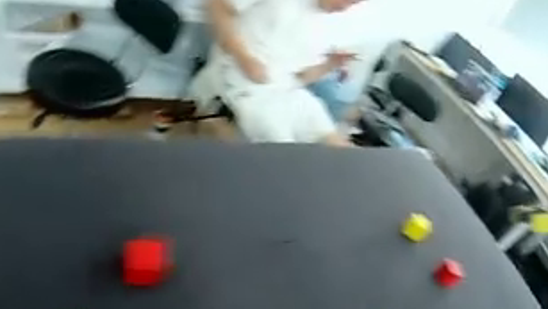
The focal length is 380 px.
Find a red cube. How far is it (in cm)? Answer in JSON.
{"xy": [147, 263], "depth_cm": 32.3}
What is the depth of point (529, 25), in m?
2.286
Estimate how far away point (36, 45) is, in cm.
131.5
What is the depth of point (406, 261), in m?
0.528
